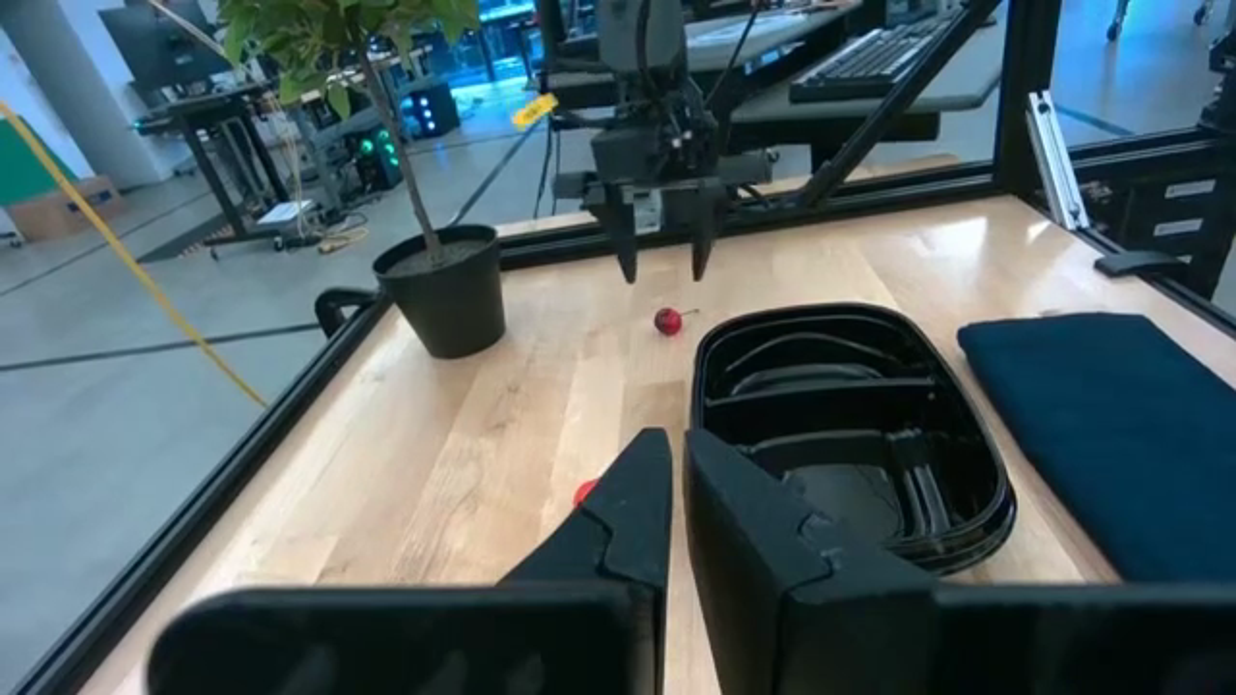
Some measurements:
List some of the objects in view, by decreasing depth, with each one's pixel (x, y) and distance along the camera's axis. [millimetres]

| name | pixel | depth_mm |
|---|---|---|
| cardboard box | [53, 215] | 5334 |
| computer monitor | [159, 53] | 3917 |
| black keyboard | [871, 64] | 925 |
| red object | [667, 321] | 567 |
| potted plant | [445, 282] | 553 |
| dark blue cloth | [1130, 431] | 350 |

